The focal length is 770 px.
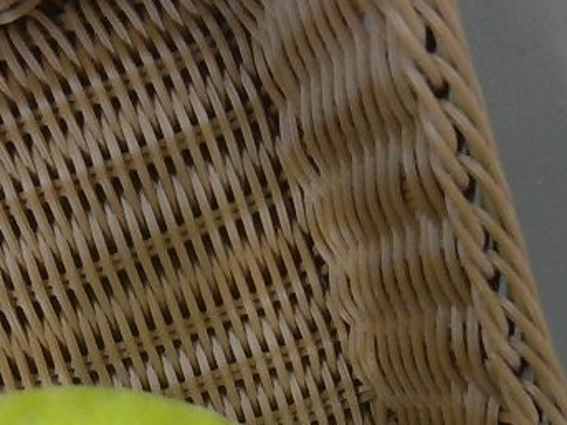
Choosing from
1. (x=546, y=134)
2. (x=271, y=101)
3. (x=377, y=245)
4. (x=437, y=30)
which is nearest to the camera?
(x=437, y=30)

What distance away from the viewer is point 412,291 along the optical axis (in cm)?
19.3

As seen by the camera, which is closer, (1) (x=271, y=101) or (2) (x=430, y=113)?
(2) (x=430, y=113)

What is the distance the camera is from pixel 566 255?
0.24 meters

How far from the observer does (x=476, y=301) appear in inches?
6.88

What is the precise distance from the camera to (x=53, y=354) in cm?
21.7

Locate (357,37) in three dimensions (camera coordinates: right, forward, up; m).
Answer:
(0.017, 0.181, 0.040)

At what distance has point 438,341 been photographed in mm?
188

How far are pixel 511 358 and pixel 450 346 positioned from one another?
0.053 ft

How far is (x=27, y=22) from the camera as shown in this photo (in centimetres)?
21.3

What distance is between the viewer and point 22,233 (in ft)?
0.70

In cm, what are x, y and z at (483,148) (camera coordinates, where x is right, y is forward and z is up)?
(4.3, 17.0, 1.4)

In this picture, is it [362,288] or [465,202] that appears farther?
[362,288]

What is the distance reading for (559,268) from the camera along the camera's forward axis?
0.24 m

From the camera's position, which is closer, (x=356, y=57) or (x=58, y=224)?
(x=356, y=57)

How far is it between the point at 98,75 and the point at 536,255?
14.2 cm

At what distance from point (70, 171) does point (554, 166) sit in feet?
0.48

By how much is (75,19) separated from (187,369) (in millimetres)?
103

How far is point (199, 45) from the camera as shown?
215 millimetres

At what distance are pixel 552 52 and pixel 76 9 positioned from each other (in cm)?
14.0

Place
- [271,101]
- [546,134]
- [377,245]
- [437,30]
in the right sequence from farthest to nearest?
[546,134] > [271,101] > [377,245] > [437,30]

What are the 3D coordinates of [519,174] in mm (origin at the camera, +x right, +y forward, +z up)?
(72, 241, 11)

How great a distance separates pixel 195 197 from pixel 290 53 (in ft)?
0.16
